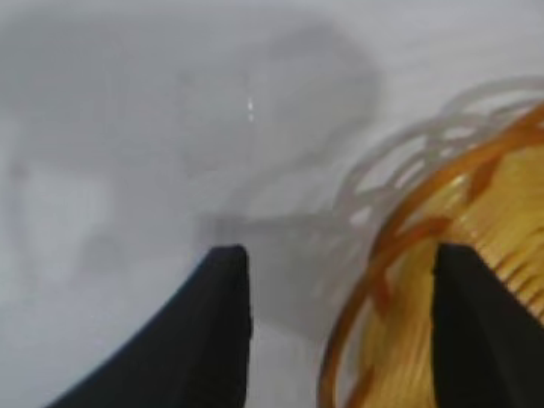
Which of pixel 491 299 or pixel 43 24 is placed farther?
pixel 43 24

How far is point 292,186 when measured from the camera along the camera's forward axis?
19.1cm

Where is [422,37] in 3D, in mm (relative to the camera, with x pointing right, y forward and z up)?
(37, 186, 41)

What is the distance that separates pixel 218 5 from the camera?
0.191 meters

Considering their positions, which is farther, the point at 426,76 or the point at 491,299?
the point at 426,76

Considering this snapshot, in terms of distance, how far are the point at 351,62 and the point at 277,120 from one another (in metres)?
0.023

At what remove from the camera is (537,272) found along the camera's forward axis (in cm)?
17.3

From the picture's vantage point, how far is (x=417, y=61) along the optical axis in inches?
7.35

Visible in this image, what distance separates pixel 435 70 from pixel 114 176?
83mm

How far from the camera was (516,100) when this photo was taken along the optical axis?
0.607 feet

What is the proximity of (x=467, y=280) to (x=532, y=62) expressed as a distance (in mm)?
97

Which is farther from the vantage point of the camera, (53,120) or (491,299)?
(53,120)

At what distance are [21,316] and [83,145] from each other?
0.043 meters

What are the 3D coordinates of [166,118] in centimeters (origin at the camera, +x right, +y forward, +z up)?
(-2.6, 19.3, 2.1)

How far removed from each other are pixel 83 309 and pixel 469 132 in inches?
4.04

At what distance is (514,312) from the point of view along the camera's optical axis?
9.8 cm

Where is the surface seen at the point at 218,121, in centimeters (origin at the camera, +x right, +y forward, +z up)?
(-1.3, 19.2, 2.0)

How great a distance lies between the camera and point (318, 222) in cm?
19.2

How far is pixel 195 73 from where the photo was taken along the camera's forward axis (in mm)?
192

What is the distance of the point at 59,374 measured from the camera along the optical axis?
198 millimetres

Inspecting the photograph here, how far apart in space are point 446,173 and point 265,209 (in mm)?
45
